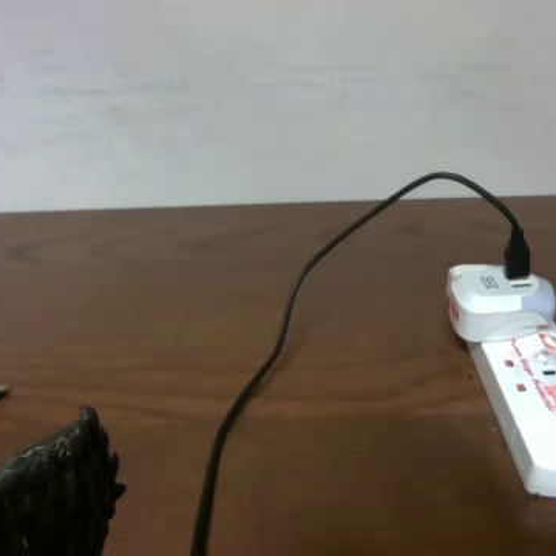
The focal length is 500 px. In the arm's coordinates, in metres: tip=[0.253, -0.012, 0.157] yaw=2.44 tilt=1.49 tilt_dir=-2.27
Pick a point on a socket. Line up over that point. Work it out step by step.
Socket: at (545, 410)
Spot straight below the gripper: below the picture
Gap right in the picture ≈ 0.113 m
Gap up in the picture ≈ 0.150 m
Picture right, in the arm's axes = (cos(yaw), sin(yaw)) = (cos(2.44), sin(2.44)) = (-0.764, 0.645)
Picture up, in the arm's axes = (-sin(yaw), cos(yaw)) = (-0.645, -0.764)
Move = gap right × picture right + gap up × picture up = 0.113 × (-0.764, 0.645) + 0.150 × (-0.645, -0.764) = (-0.183, -0.042) m
Target = tip + move = (0.253, -0.012) + (-0.183, -0.042) = (0.070, -0.054) m
Distance to move = √((-0.183)² + (-0.042)²) = 0.188 m
Lined up to begin with (within 0.02 m)? 0.188 ≥ 0.02, so no
